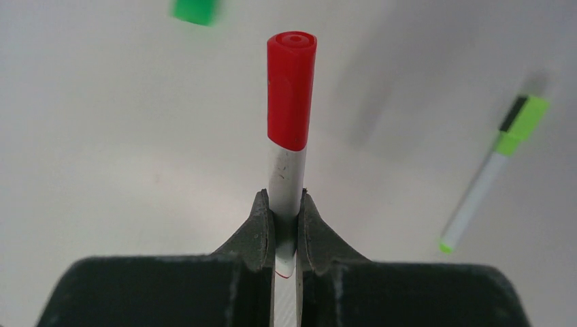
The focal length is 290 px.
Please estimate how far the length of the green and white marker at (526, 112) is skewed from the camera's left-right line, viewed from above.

About 70 deg.

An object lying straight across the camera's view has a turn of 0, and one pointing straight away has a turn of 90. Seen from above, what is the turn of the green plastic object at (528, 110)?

About 68 deg.

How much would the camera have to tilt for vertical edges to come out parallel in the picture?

About 73 deg.

